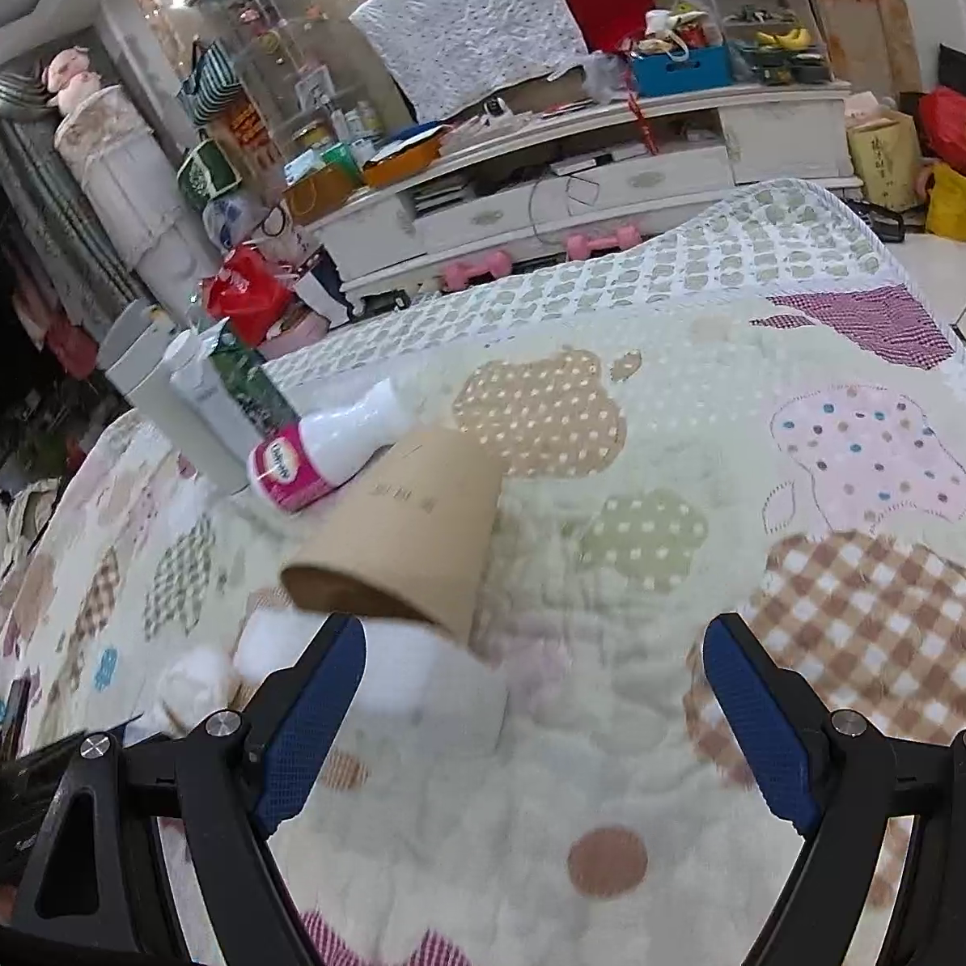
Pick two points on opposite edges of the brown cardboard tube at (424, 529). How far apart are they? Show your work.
Real size ≈ 6.2 cm
Edges: (333, 509), (489, 544)
Apparent size = √((489 - 333)² + (544 - 509)²) = 160 px
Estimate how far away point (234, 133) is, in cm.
154.4
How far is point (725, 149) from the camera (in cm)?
115.4
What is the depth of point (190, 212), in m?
1.748
